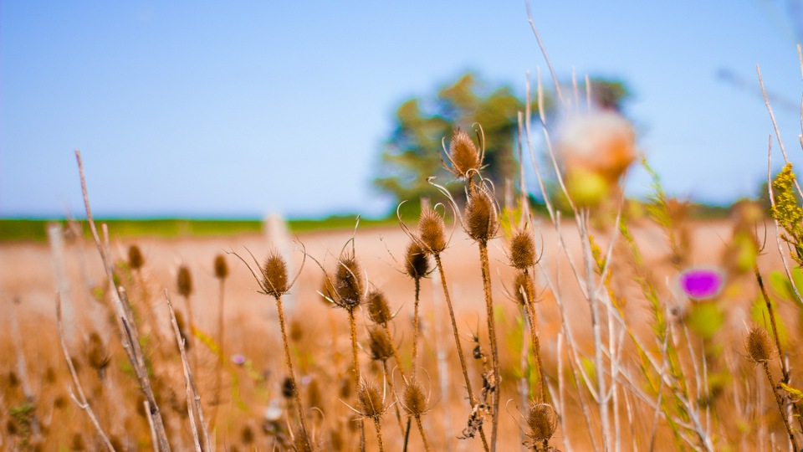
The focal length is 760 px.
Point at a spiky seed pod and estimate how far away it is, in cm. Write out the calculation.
Location: (349, 282)
Endpoints: (349, 252), (349, 308)
Span in the image = 308 - 252 = 56 px
True span ≈ 5.5 cm
Depth = focal length × true span / span in the image = 760 × 5.5 / 56 = 74.6 cm
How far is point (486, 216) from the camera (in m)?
0.695
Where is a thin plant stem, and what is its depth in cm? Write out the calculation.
Location: (290, 370)
Endpoints: (277, 296), (307, 442)
Span in the image = √((307 - 277)² + (442 - 296)²) = 149 px
True span ≈ 14.2 cm
Depth = focal length × true span / span in the image = 760 × 14.2 / 149 = 72.4 cm
